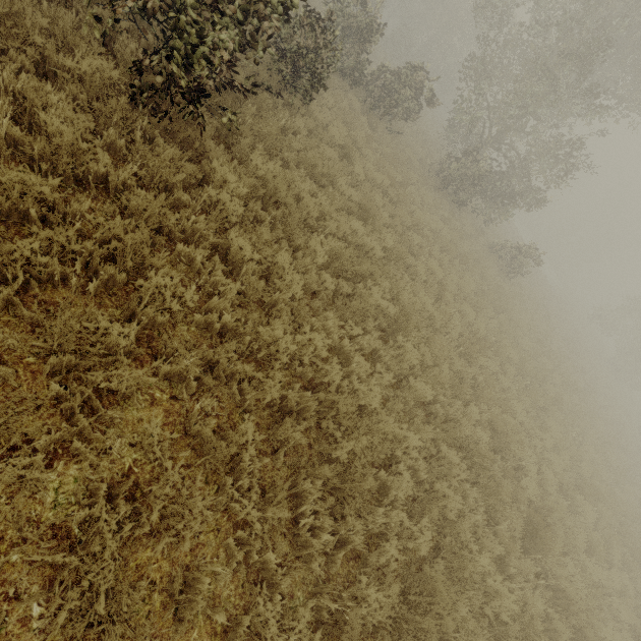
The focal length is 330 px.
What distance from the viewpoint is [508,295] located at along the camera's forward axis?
15280 millimetres

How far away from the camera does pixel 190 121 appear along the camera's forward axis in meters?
5.69

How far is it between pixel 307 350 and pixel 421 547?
3081 mm

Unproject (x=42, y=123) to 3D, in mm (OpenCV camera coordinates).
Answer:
(-3041, -2153, 3585)

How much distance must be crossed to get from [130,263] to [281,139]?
5.84 m

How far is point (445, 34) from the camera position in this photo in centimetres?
3208

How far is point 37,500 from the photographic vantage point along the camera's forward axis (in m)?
2.55

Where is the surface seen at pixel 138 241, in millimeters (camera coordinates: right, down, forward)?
(-1956, -850, 3522)

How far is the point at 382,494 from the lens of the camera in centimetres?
493

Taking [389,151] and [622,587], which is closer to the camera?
[622,587]

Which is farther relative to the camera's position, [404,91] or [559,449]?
[404,91]

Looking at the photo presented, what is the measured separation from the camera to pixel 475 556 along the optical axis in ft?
16.2

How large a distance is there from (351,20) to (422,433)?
48.8 feet

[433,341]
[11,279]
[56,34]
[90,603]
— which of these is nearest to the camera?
[90,603]

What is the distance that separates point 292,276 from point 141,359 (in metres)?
2.55

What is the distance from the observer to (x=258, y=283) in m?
4.74

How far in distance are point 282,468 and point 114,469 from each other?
1.89 m

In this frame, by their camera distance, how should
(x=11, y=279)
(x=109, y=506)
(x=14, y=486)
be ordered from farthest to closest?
(x=11, y=279)
(x=109, y=506)
(x=14, y=486)

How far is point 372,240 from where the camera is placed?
773cm

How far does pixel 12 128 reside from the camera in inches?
139

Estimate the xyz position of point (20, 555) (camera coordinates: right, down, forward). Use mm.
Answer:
(-2177, 1705, 2365)

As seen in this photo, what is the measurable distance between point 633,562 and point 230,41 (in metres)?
16.2
